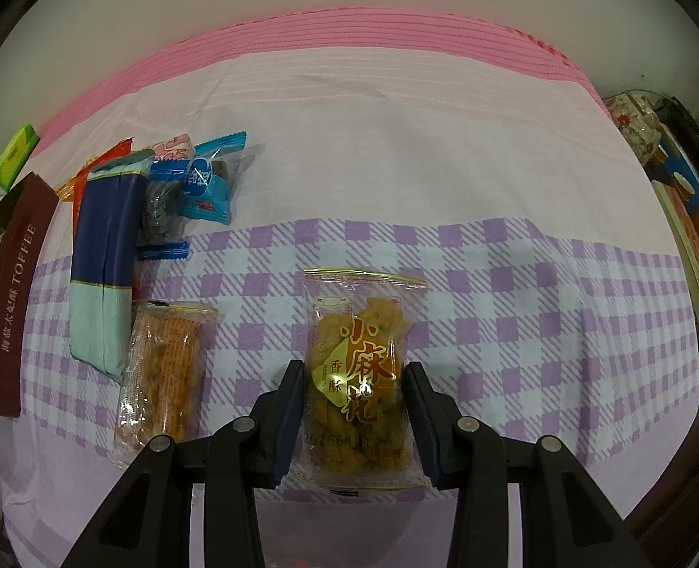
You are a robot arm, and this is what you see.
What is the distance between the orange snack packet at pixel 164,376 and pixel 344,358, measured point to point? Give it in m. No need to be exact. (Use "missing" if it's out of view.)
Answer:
0.09 m
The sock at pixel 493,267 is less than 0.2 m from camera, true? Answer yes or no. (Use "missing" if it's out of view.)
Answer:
missing
